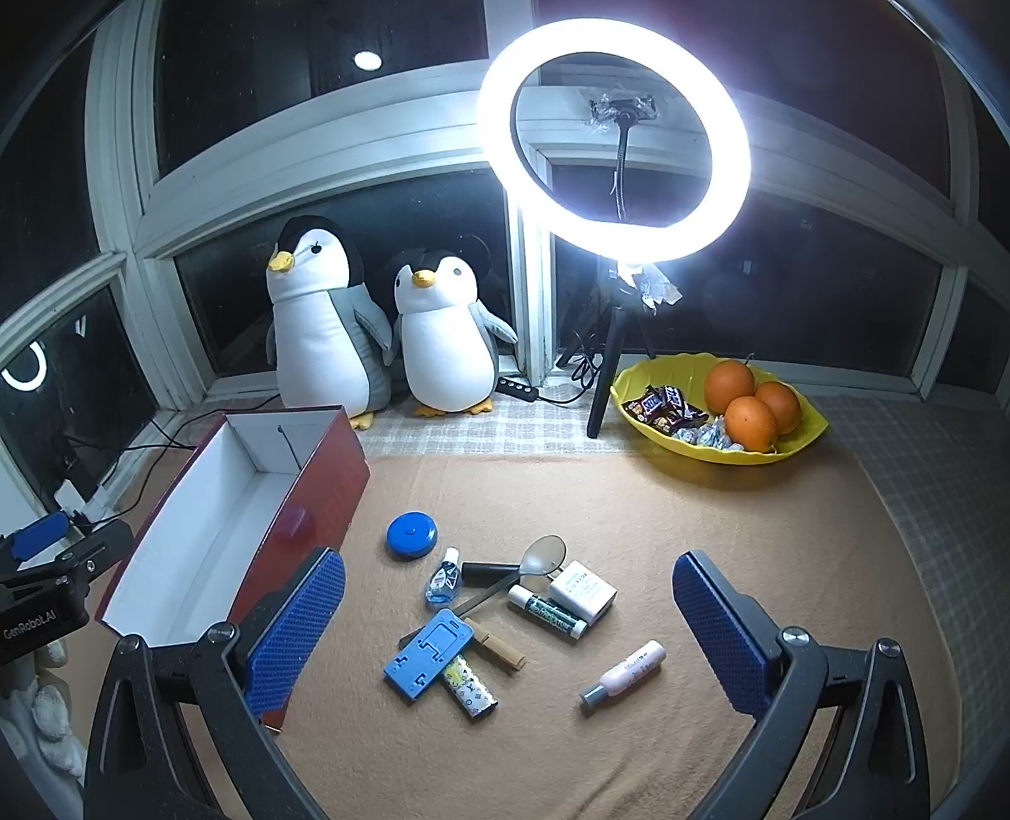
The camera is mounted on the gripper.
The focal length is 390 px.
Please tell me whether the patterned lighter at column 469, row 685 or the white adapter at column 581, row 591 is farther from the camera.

white adapter

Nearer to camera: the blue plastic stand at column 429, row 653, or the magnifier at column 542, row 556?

blue plastic stand

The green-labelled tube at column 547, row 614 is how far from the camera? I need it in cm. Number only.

29.1

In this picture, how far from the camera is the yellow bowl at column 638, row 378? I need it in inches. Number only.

19.7

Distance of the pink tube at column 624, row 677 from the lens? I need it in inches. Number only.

9.4

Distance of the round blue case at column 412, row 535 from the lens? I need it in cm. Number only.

36.2

